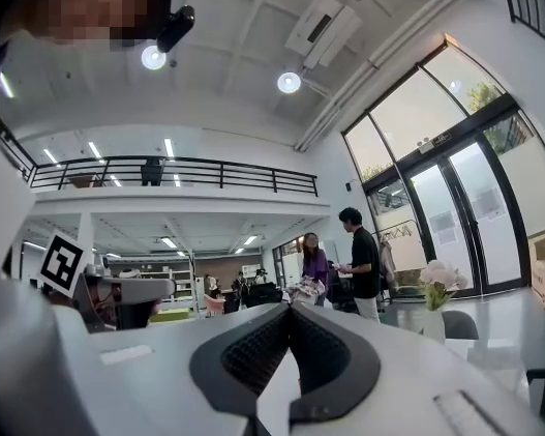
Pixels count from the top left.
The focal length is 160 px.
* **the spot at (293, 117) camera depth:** 4.23m
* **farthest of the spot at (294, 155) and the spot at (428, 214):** The spot at (294, 155)
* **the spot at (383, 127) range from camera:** 2.56m
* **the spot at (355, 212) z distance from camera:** 1.47m
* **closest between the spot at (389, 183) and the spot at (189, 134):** The spot at (389, 183)
